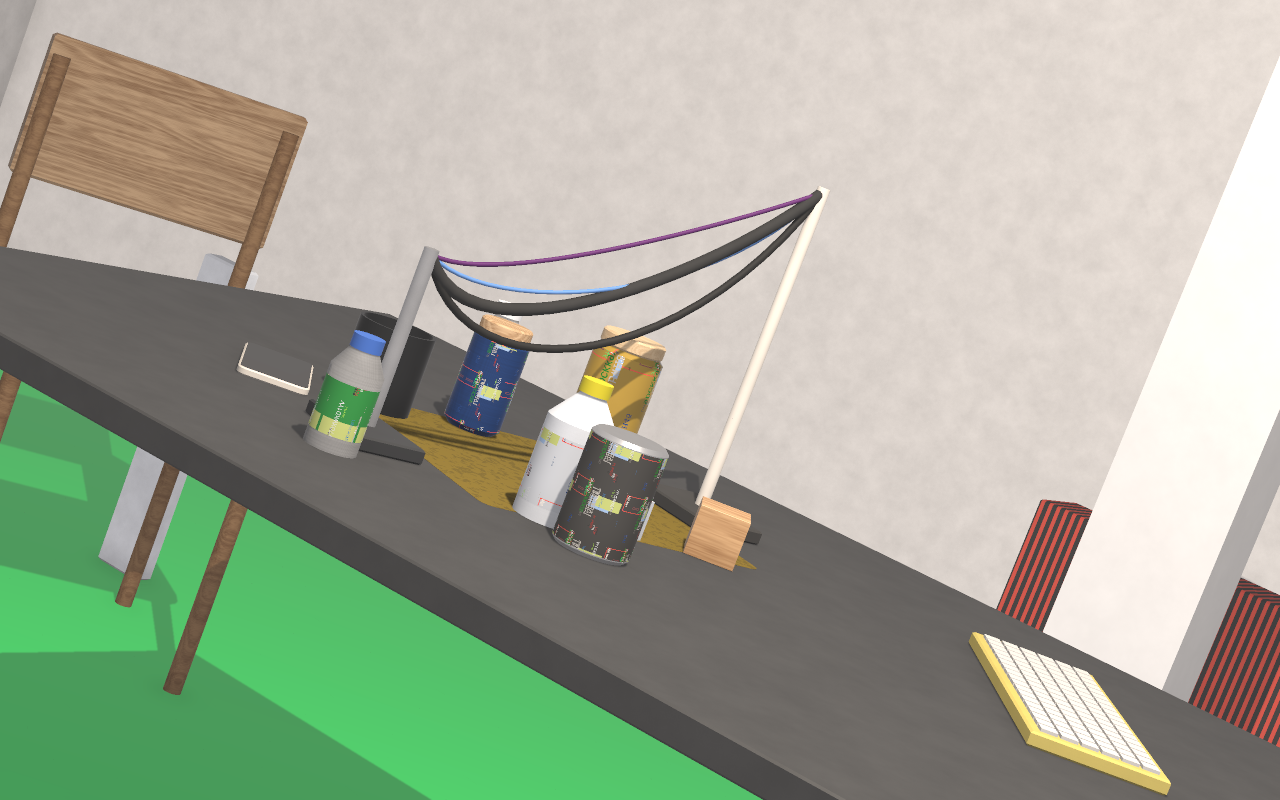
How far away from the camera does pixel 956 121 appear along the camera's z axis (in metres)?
5.914

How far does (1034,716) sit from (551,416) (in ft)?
1.672

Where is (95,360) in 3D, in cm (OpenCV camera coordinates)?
(-49.1, -3.6, 224.5)

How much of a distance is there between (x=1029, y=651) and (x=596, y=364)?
532 millimetres

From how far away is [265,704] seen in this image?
3.841 m

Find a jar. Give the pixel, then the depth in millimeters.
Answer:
[487, 379], 2579 millimeters

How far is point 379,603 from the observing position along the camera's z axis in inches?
184.20

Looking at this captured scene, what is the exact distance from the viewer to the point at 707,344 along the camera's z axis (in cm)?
612.9

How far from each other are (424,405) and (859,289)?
3442mm

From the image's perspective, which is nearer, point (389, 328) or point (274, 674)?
point (389, 328)

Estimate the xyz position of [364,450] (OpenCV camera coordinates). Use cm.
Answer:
(-25.3, 4.6, 228.8)

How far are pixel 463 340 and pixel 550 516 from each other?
4106 millimetres

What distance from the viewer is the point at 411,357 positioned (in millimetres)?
2502

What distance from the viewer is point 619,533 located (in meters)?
2.204

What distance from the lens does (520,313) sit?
7.846 ft

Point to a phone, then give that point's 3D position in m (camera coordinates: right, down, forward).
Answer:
(275, 369), at (-0.364, -0.030, 2.484)

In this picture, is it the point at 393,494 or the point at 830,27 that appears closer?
the point at 393,494

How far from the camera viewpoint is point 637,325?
6191mm

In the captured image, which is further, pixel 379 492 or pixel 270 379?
pixel 270 379
